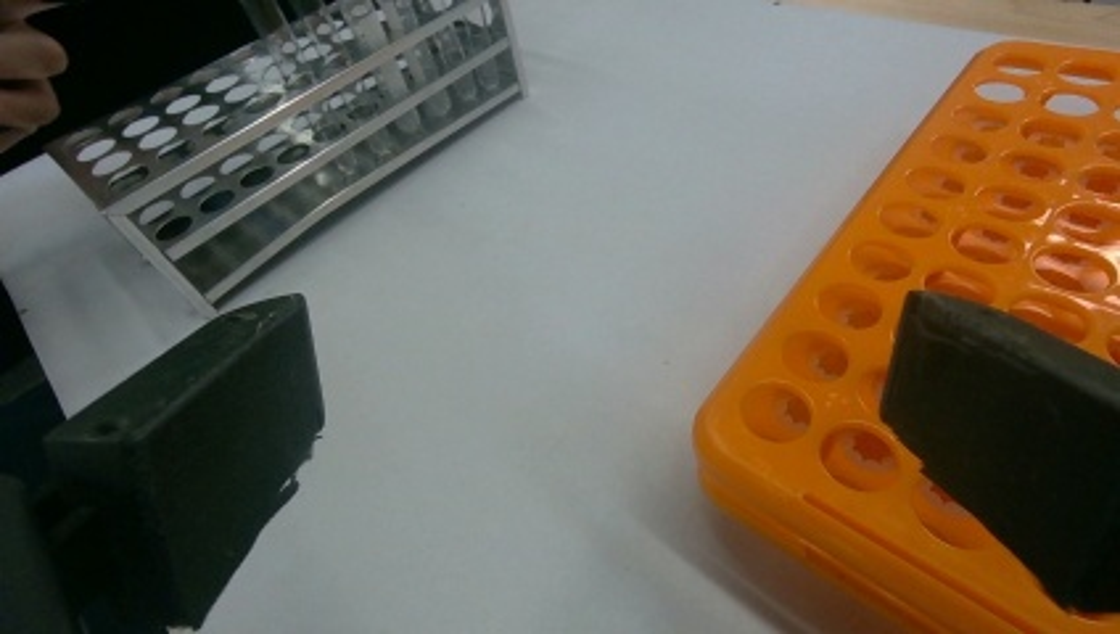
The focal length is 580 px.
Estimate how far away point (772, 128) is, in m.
0.318
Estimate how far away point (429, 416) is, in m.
0.233
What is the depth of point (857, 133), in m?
0.301
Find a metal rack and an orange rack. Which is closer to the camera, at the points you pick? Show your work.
Metal rack: pixel (254, 173), depth ~ 30.1 cm
Orange rack: pixel (981, 223), depth ~ 18.2 cm
Depths: 18.2 < 30.1
Answer: orange rack
